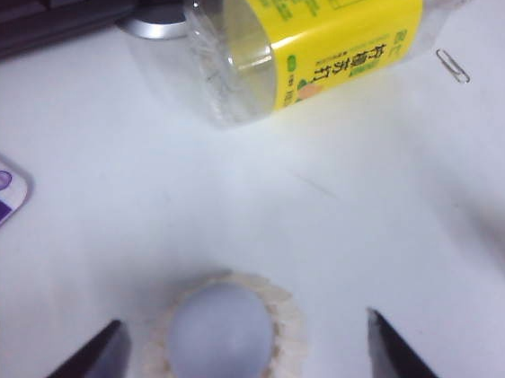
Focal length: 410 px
[request] If I poke the paper clip on its left side, will it slide toward the centre of the photo?
[reply] no
[request] Suppose the arm on whichever side of the frame is closer handles the paper clip. Is that the left-side arm?
[reply] no
